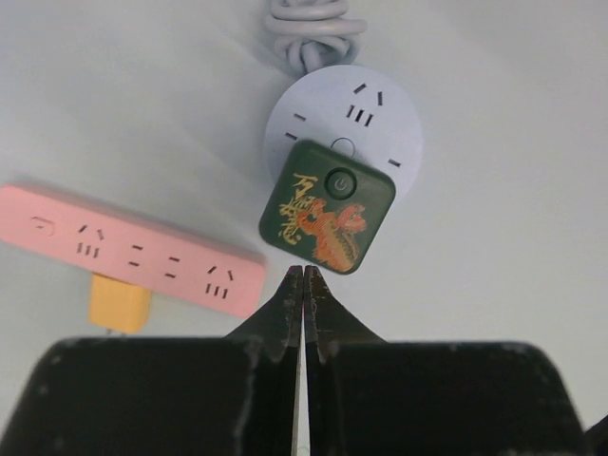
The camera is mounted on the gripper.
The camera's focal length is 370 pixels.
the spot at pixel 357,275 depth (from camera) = 28.2 cm
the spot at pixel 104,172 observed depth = 28.0 cm
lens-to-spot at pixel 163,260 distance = 26.4 cm
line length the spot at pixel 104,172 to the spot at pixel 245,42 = 14.3 cm
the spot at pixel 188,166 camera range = 27.4 cm
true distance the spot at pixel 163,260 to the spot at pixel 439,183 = 20.3 cm
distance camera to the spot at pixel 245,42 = 25.1 cm
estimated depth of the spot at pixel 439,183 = 26.1 cm
